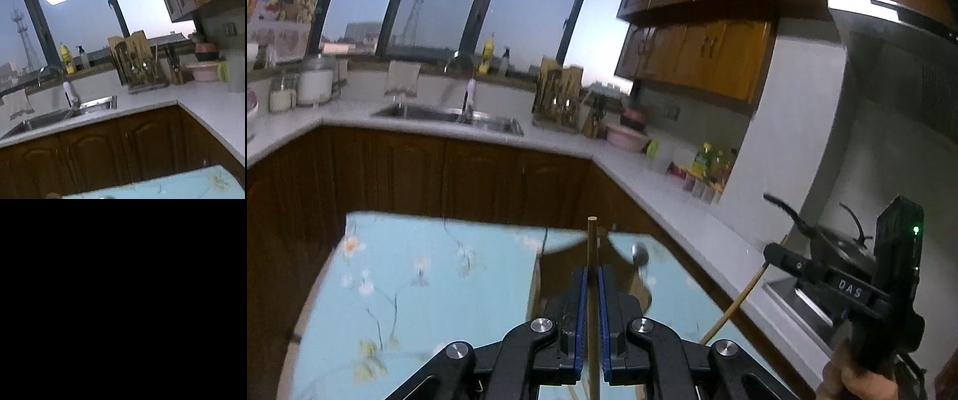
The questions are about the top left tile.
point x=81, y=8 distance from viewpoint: 75.2 in
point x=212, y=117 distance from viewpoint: 33.3 in
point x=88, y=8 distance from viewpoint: 75.2 in
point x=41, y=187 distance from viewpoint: 53.5 in
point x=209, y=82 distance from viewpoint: 60.5 in
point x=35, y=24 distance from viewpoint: 74.8 in
